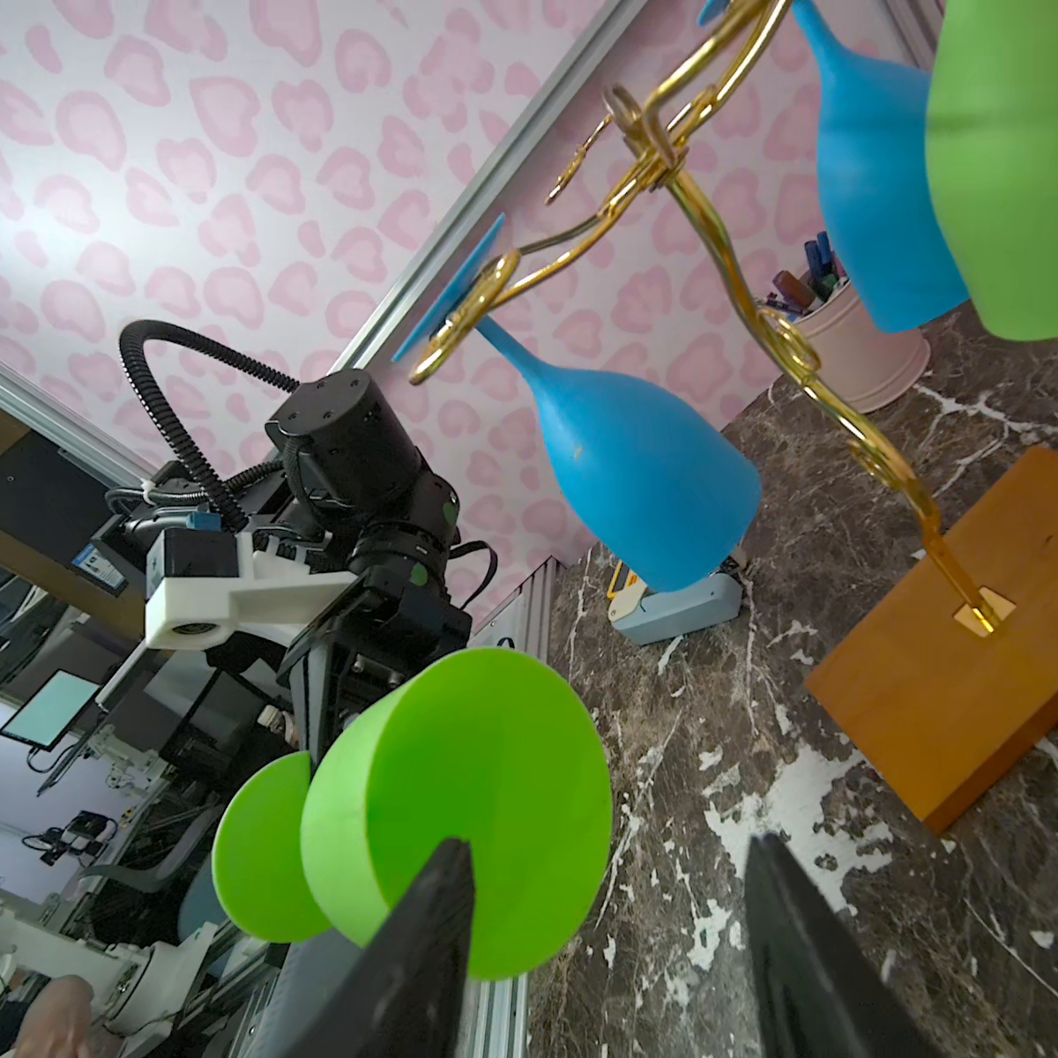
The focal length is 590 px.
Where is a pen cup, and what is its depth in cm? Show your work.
Position in the image: (870, 361)
Edge pixels: (821, 305), (906, 390)
Size in the image = √((906 − 821)² + (390 − 305)²) = 120 px
Actual size ≈ 11.4 cm
Distance from the camera = focal length × actual size ÷ size in the image = 590 × 11.4 ÷ 120 = 56.0 cm
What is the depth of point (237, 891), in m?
0.253
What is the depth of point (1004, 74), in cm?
18.8
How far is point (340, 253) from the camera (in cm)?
72.6
